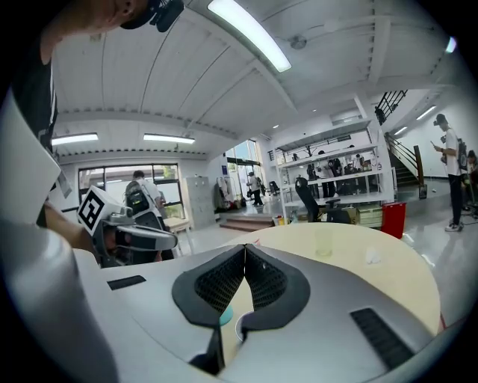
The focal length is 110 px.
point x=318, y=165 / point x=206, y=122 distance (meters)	2.9
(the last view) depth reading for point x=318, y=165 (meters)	2.4
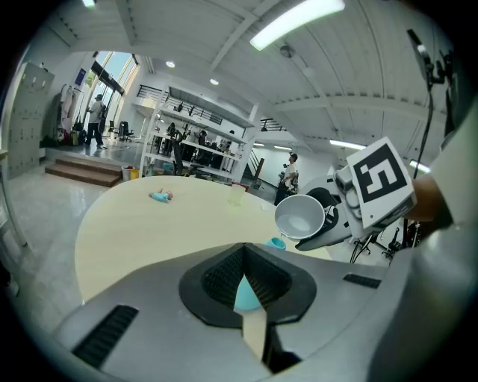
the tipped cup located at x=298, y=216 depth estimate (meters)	0.2
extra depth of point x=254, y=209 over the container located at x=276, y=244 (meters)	0.5
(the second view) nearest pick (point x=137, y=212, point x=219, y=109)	point x=137, y=212
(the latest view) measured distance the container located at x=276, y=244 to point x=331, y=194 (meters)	0.1
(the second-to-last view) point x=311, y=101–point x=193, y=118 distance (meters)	2.7
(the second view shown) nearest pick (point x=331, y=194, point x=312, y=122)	point x=331, y=194
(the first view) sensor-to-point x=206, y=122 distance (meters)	2.4
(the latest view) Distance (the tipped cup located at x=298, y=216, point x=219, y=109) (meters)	2.4
